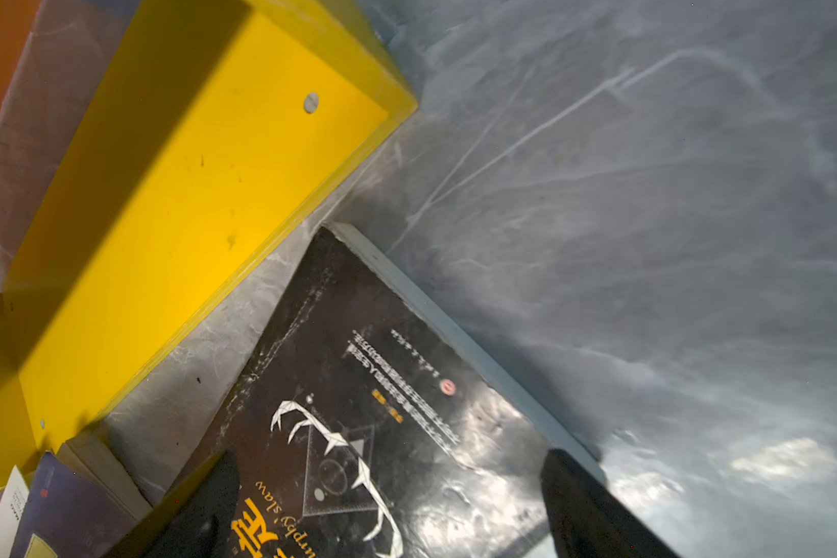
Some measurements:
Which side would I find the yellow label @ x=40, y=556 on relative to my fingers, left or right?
Left
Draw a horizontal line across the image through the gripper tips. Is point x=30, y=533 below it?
Yes
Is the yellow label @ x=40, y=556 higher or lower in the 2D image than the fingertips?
Lower
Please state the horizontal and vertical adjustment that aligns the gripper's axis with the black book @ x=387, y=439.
1 mm to the right, 48 mm down
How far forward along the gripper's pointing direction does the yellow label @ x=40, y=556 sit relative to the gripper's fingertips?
98 mm
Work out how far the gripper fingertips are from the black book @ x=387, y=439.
67 mm
